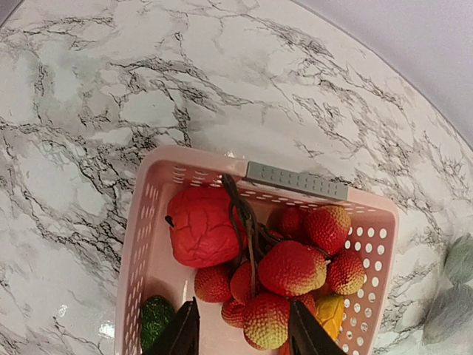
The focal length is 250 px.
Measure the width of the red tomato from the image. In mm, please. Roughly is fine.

Roughly 45 mm.

